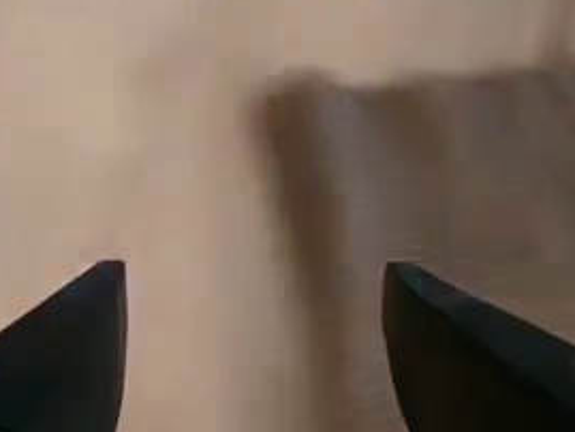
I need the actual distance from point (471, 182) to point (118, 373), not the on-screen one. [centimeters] 10.8 centimeters
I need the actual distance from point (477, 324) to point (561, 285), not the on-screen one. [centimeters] 9.5 centimeters
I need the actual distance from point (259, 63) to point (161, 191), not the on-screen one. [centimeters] 4.3 centimeters
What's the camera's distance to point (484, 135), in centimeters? 18.1 centimeters
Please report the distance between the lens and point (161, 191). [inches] 6.2 inches
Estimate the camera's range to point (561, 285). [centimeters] 17.2 centimeters
